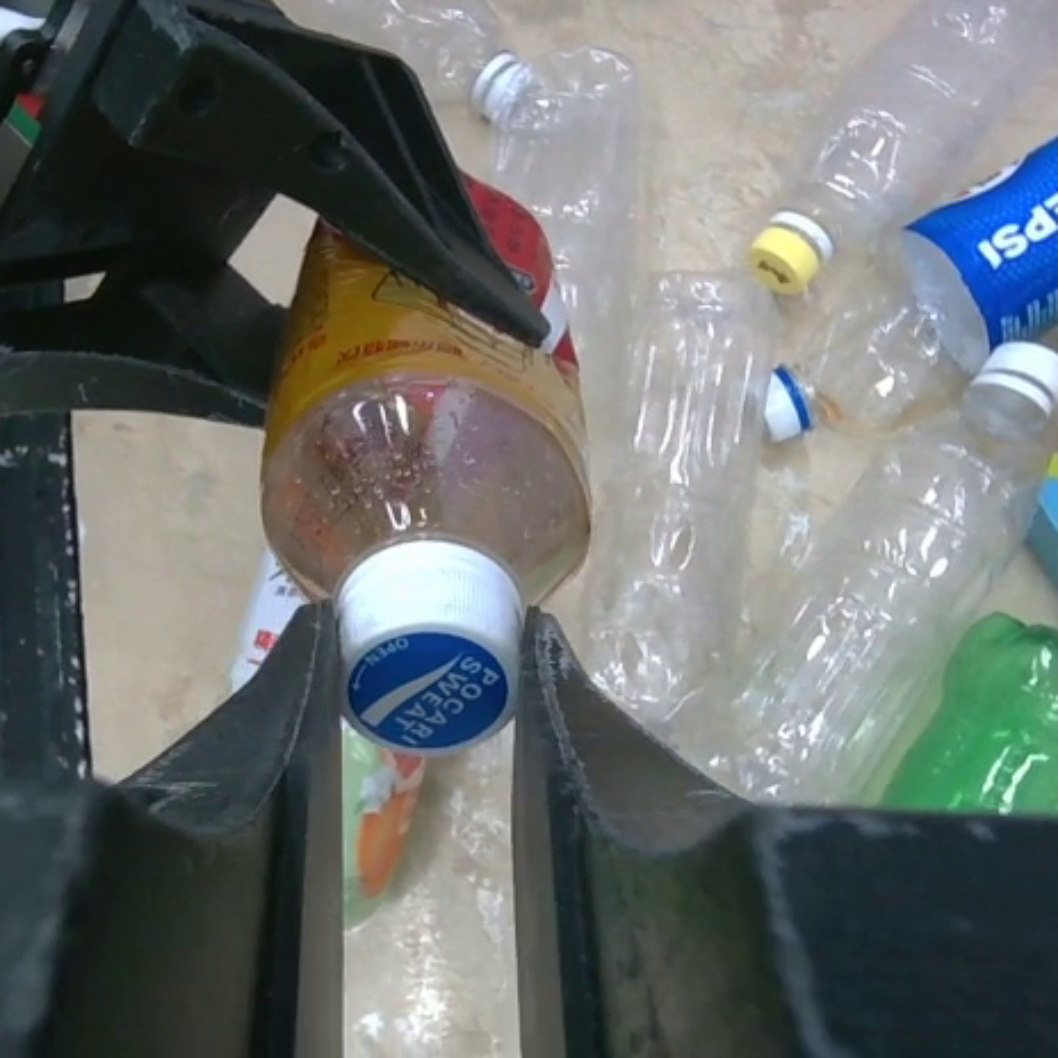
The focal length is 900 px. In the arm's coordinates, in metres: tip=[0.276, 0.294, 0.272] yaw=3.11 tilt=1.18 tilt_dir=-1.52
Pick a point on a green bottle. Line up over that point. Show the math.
Green bottle: pixel (1034, 726)
Going straight down, the gripper lands at: (433, 632)
Offset right in the image ≈ 0.167 m
Offset up in the image ≈ -0.005 m
Image right, in the arm's axes = (cos(yaw), sin(yaw)) = (cos(3.11), sin(3.11)) = (-1.000, 0.032)
Image up, in the arm's axes = (-sin(yaw), cos(yaw)) = (-0.032, -1.000)
Move = offset right * image right + offset up * image up = 0.167 * (-1.000, 0.032) + (-0.005) * (-0.032, -1.000) = (-0.167, 0.010) m
New position = tip + move = (0.276, 0.294) + (-0.167, 0.010) = (0.109, 0.304) m
Length of the move = sqrt((-0.167)^2 + 0.010^2) = 0.167 m
Lined up before the move (within 0.02 m)? 0.167 >= 0.02, so no
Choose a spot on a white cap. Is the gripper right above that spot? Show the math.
White cap: pixel (1024, 368)
Going straight down, the gripper lands at: (433, 632)
Offset right in the image ≈ 0.191 m
Offset up in the image ≈ 0.132 m
Image right, in the arm's axes = (cos(yaw), sin(yaw)) = (cos(3.11), sin(3.11)) = (-1.000, 0.032)
Image up, in the arm's axes = (-sin(yaw), cos(yaw)) = (-0.032, -1.000)
Move = offset right * image right + offset up * image up = 0.191 * (-1.000, 0.032) + 0.132 * (-0.032, -1.000) = (-0.195, -0.126) m
New position = tip + move = (0.276, 0.294) + (-0.195, -0.126) = (0.081, 0.168) m
Length of the move = sqrt((-0.195)^2 + (-0.126)^2) = 0.232 m
Lined up (within 0.02 m)? 0.232 >= 0.02, so no
